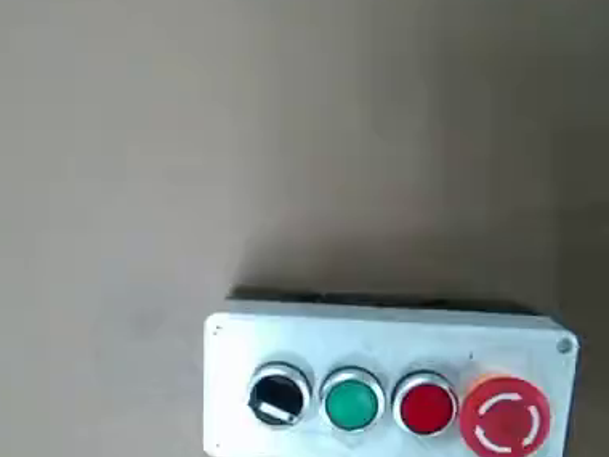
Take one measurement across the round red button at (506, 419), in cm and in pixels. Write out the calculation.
Physical span ≈ 3.8 cm
Endpoints: (460, 419), (548, 419)
Span in the image = 548 − 460 = 88 px
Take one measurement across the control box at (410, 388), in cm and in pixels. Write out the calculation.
Physical span ≈ 16.8 cm
Endpoints: (204, 377), (571, 397)
Span in the image = √((571 − 204)² + (397 − 377)²) = 368 px
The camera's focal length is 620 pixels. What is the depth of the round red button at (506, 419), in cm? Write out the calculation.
Distance from the camera = focal length × physical span ÷ span in the image = 620 × 3.8 ÷ 88 = 26.8 cm
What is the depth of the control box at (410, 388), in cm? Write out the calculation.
Distance from the camera = focal length × physical span ÷ span in the image = 620 × 16.8 ÷ 368 = 28.3 cm
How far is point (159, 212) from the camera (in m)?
0.338
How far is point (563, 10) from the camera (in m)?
0.311
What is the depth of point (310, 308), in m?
0.299
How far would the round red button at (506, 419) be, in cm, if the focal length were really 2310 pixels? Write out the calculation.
Distance from the camera = focal length × physical span ÷ span in the image = 2310 × 3.8 ÷ 88 = 99.8 cm
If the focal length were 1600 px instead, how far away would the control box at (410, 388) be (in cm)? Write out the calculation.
Distance from the camera = focal length × physical span ÷ span in the image = 1600 × 16.8 ÷ 368 = 73.0 cm
